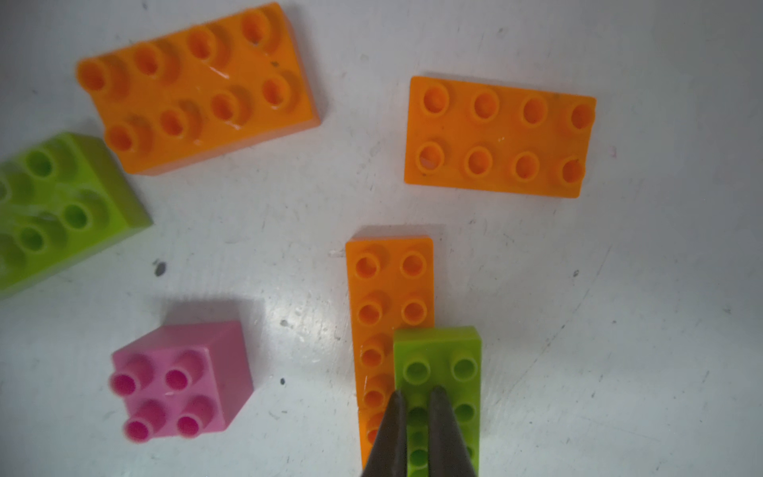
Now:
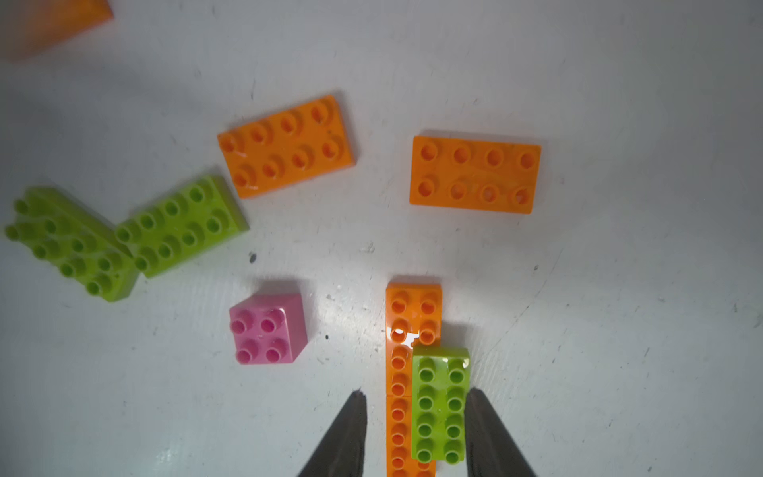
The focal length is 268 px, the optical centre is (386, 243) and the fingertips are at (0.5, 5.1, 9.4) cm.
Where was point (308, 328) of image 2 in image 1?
[254, 370]
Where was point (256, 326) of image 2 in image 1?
[158, 381]
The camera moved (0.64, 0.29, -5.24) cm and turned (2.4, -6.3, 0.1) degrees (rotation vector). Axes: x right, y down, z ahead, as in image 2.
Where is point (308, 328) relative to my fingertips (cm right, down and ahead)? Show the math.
Same point in image 1: (254, 370)
Lens distortion: small
Corrected for the turn = (254, 370) rotated by (-2.4, 6.3, -0.1) degrees = (287, 378)
Parallax in y = 378 − 328 = 50 px
Pixels from centre = 378 − 243 = 135 px
Depth = (focal length × move down − pixels from centre × move ahead) / parallax = (268 × 0.29 − 135 × (-5.24)) / 50 = (77.72 − (-707.4)) / 50 = 785.12 / 50 = 15.7 cm
Right of the camera ≈ -4.6 cm
Down from the camera ≈ 4.7 cm
From the fingertips = (right, down, depth) − fingertips = (-4.6, 4.7, 15.7) − (0.5, 5.1, 9.4) = (-5.1, -0.4, 6.3) cm
Would the fingertips close on that exact spot? no
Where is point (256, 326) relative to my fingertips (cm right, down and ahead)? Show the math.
Same point in image 1: (158, 381)
Lens distortion: small
Corrected for the turn = (158, 381) rotated by (-2.4, 6.3, -0.1) degrees = (201, 384)
Parallax in y = 384 − 326 = 58 px
Pixels from centre = 384 − 243 = 141 px
Depth = (focal length × move down − pixels from centre × move ahead) / parallax = (268 × 0.29 − 141 × (-5.24)) / 58 = (77.72 − (-738.84)) / 58 = 816.56 / 58 = 14.1 cm
Right of the camera ≈ -6.9 cm
Down from the camera ≈ 4.1 cm
From the fingertips = (right, down, depth) − fingertips = (-6.9, 4.1, 14.1) − (0.5, 5.1, 9.4) = (-7.4, -1.0, 4.7) cm
Would the fingertips close on that exact spot? no
